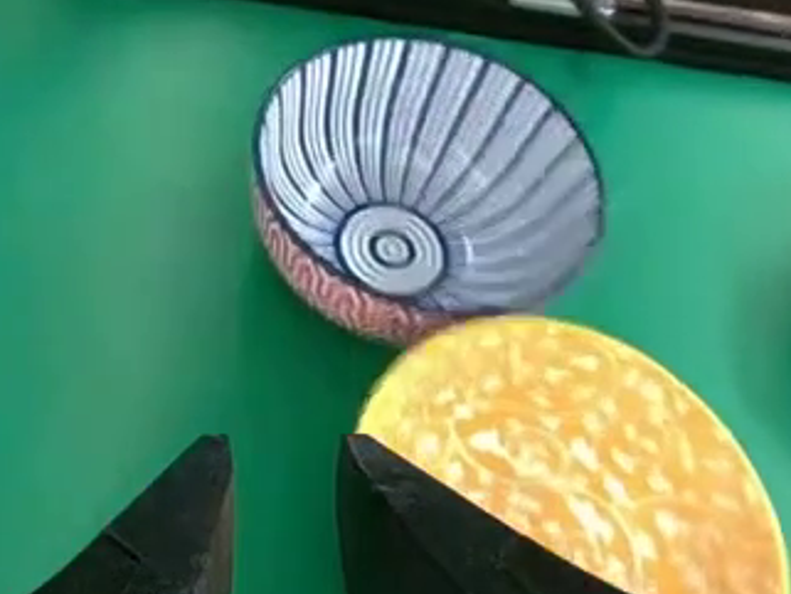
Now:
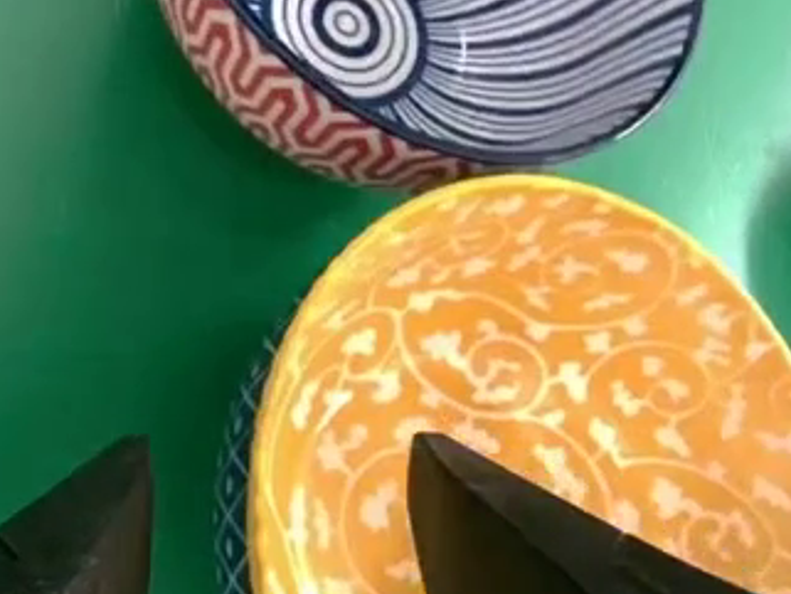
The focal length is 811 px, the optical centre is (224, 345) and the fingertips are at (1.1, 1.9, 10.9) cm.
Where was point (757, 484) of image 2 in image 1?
[714, 498]
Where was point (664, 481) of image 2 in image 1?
[661, 512]
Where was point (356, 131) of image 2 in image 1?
[391, 312]
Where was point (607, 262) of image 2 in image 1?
[572, 365]
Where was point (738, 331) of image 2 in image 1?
[667, 396]
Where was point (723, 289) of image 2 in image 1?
[647, 370]
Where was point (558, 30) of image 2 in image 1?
[531, 233]
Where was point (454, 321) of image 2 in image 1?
[490, 421]
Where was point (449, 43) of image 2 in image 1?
[461, 249]
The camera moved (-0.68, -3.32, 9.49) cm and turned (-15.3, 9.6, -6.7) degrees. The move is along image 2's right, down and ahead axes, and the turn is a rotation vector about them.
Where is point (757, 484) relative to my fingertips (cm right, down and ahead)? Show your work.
Same point in image 1: (714, 498)
Lens distortion: small
With the camera's turn undone = (714, 498) rotated by (15.3, -9.6, 6.7) degrees = (529, 319)
Disparity in x = 529 - 757 = -228 px
Pixels from centre = 529 - 224 = 305 px
Depth = (focal length * move right - pixels from centre * move ahead) / disparity = (811 * (-0.68) - 305 * 9.49) / (-228) = (-551.48 - 2894.45) / (-228) = -3445.93 / (-228) = 15.1 cm
Right of the camera: about 10.1 cm
Down from the camera: about 2.6 cm
Offset = (right, down, depth) - fingertips = (10.1, 2.6, 15.1) - (1.1, 1.9, 10.9) = (9.0, 0.7, 4.2) cm
Would closing now pinch that exact spot? no
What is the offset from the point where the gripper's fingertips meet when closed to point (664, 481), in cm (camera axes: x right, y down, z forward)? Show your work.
Same point in image 1: (661, 512)
Lens distortion: small
With the camera's turn undone = (661, 512) rotated by (15.3, -9.6, 6.7) degrees = (483, 327)
Disparity in x = 483 - 664 = -181 px
Pixels from centre = 483 - 224 = 259 px
Depth = (focal length * move right - pixels from centre * move ahead) / disparity = (811 * (-0.68) - 259 * 9.49) / (-181) = (-551.48 - 2457.91) / (-181) = -3009.39 / (-181) = 16.6 cm
Right of the camera = (x - centre x) * depth / focal length = (664 - 224) * 16.6 / 811 = 9.0 cm
Down from the camera = (y - centre y) * depth / focal length = (481 - 345) * 16.6 / 811 = 2.8 cm
Offset = (right, down, depth) - fingertips = (9.0, 2.8, 16.6) - (1.1, 1.9, 10.9) = (7.9, 0.9, 5.7) cm
Would closing now pinch that exact spot? no
